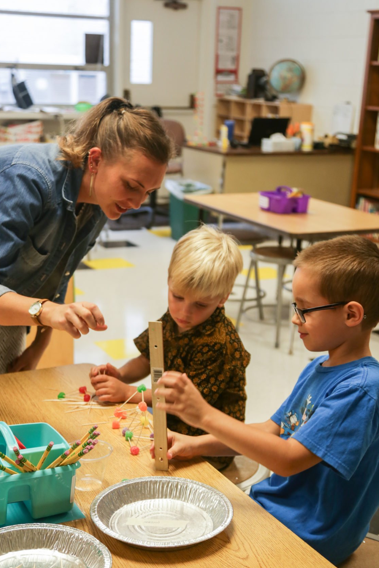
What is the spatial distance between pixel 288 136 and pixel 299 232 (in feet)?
11.1

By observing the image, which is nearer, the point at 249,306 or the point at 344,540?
the point at 344,540

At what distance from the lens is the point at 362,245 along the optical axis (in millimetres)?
1296

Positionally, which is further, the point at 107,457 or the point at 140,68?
the point at 140,68

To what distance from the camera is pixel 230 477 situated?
1587 mm

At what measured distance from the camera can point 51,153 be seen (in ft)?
5.23

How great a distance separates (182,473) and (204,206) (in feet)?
10.9

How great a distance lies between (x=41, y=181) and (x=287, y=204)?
2.90 m

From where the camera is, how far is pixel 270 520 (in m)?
1.11

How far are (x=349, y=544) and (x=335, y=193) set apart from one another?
5824 mm

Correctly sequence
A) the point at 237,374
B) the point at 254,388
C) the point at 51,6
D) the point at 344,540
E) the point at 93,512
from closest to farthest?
1. the point at 93,512
2. the point at 344,540
3. the point at 237,374
4. the point at 254,388
5. the point at 51,6

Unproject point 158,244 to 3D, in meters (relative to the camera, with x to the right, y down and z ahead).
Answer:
(-0.30, -0.38, 6.45)

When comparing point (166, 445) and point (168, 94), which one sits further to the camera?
point (168, 94)

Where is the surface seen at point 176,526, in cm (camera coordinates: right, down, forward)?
(-2, 40, 108)

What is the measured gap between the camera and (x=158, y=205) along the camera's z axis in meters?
8.45

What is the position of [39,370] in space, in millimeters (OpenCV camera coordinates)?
(-383, 221, 1696)

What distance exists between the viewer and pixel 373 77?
6.45 meters

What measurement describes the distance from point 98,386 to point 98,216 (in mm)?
456

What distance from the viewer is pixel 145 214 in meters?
7.90

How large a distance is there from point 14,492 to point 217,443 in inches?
17.4

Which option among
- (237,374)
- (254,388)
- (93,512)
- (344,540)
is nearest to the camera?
(93,512)

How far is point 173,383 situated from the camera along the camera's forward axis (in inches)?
43.4

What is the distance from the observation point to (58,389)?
5.16 ft
